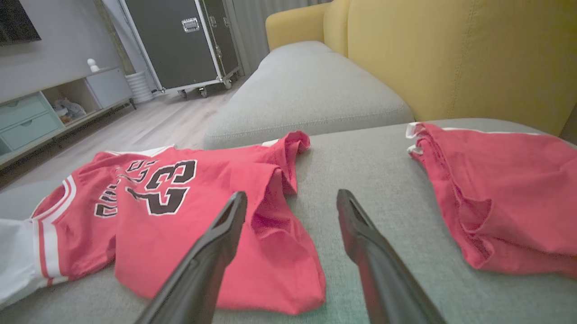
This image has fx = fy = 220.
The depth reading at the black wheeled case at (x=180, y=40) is 2.167 m.
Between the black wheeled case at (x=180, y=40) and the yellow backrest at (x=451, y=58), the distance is 2.503 m.
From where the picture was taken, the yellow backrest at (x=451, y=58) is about 0.429 m away.
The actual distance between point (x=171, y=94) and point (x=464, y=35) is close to 3.415 m.
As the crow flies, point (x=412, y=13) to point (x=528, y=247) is 0.631 m.
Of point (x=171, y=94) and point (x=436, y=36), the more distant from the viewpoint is point (x=171, y=94).
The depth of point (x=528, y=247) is 0.132 m.
